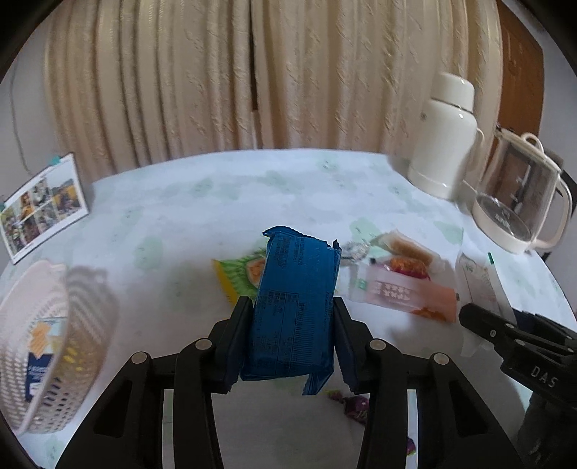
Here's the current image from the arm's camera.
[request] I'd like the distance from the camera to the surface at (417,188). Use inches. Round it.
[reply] 15 in.
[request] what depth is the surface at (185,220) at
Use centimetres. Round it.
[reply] 29 cm.
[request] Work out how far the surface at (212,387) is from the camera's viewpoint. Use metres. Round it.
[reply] 0.06 m.
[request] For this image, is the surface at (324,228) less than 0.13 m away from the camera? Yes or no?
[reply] No.
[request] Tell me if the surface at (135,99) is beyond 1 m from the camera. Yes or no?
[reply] No.
